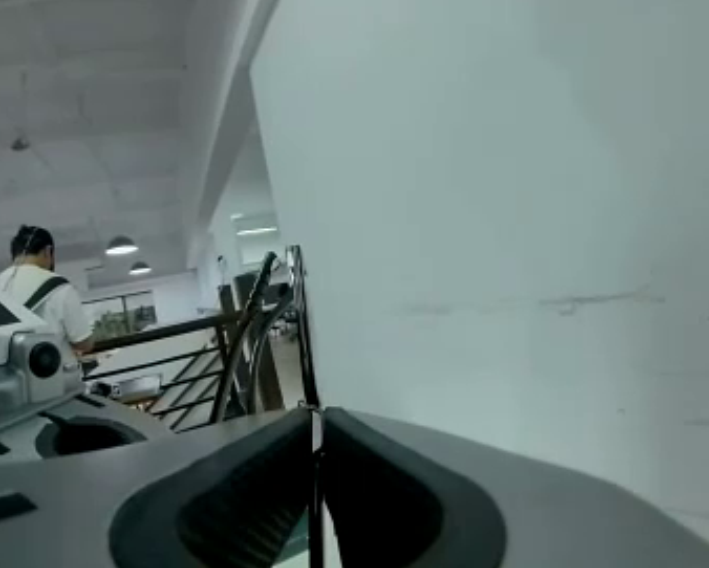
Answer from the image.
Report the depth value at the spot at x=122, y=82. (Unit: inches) The spot at x=122, y=82 sits about 93.7 inches away.
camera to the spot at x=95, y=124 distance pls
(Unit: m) Somewhere near 2.805 meters.
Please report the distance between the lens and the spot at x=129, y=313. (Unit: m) Roughly 4.556 meters.
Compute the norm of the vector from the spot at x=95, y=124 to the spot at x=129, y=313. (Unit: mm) It comes to 3091 millimeters.
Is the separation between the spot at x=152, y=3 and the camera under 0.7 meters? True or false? false
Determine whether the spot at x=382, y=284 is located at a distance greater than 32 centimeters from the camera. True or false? true
